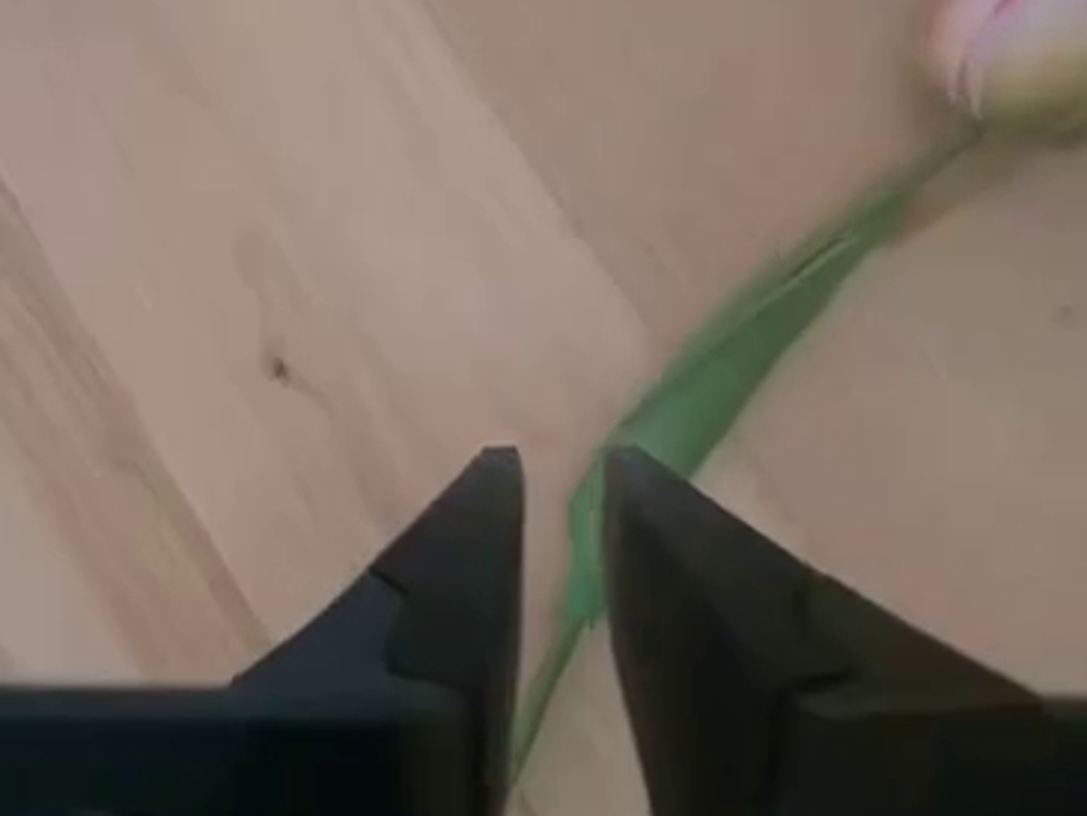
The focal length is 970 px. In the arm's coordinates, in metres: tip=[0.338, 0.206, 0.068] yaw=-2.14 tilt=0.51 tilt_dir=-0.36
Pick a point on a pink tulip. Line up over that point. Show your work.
Pink tulip: at (1061, 7)
Where the gripper would land: (570, 495)
Error right in the picture: about 0.089 m
Error up in the picture: about 0.085 m
Picture right, in the arm's axes = (cos(yaw), sin(yaw)) = (cos(-2.14), sin(-2.14)) = (-0.539, -0.842)
Picture up, in the arm's axes = (-sin(yaw), cos(yaw)) = (0.842, -0.539)
Move = error right * picture right + error up * picture up = 0.089 * (-0.539, -0.842) + 0.085 * (0.842, -0.539) = (0.024, -0.121) m
New position = tip + move = (0.338, 0.206) + (0.024, -0.121) = (0.362, 0.085) m
Length of the move = sqrt(0.024^2 + (-0.121)^2) = 0.123 m
Lined up before moving (within 0.02 m)? 0.123 >= 0.02, so no
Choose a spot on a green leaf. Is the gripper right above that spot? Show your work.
Green leaf: at (686, 415)
Where the gripper would land: (570, 495)
Error right in the picture: about 0.023 m
Error up in the picture: about 0.015 m
Picture right, in the arm's axes = (cos(yaw), sin(yaw)) = (cos(-2.14), sin(-2.14)) = (-0.539, -0.842)
Picture up, in the arm's axes = (-sin(yaw), cos(yaw)) = (0.842, -0.539)
Move = error right * picture right + error up * picture up = 0.023 * (-0.539, -0.842) + 0.015 * (0.842, -0.539) = (0.000, -0.027) m
New position = tip + move = (0.338, 0.206) + (0.000, -0.027) = (0.338, 0.179) m
Length of the move = sqrt(0.000^2 + (-0.027)^2) = 0.027 m
Lined up (within 0.02 m)? 0.027 >= 0.02, so no
